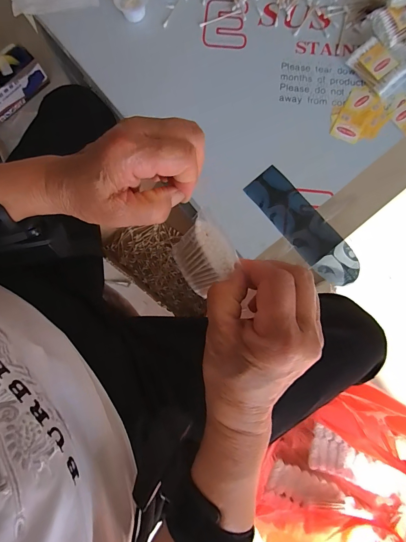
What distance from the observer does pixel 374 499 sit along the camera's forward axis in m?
0.672

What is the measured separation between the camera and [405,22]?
0.444 meters

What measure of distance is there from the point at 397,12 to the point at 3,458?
2.147 ft

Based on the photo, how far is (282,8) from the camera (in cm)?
48.0

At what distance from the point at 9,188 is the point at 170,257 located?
2.132 ft

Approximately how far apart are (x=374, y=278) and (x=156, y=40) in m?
0.785

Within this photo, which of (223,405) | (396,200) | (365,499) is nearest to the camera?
(223,405)

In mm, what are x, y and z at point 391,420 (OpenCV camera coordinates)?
(313, 246, 572)

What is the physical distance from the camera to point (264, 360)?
0.631ft

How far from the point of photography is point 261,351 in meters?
0.192

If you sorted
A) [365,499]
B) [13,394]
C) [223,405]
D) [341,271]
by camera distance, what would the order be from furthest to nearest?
1. [365,499]
2. [341,271]
3. [223,405]
4. [13,394]

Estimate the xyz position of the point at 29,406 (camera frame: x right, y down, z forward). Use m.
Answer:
(-0.095, 0.073, 0.174)

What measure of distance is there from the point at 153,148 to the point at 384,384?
0.911 metres

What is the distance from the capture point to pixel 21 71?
83.2 centimetres

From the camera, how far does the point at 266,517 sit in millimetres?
624

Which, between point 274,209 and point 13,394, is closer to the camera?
point 13,394

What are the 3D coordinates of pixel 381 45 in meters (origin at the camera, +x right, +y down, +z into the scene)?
(0.264, -0.335, 0.458)

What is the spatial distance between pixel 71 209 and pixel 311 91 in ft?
1.405

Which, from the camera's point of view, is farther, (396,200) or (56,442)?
(396,200)

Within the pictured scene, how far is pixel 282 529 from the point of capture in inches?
24.67

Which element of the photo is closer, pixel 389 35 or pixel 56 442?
pixel 56 442

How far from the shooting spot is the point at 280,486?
0.636 meters

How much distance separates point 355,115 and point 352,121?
0.011 metres
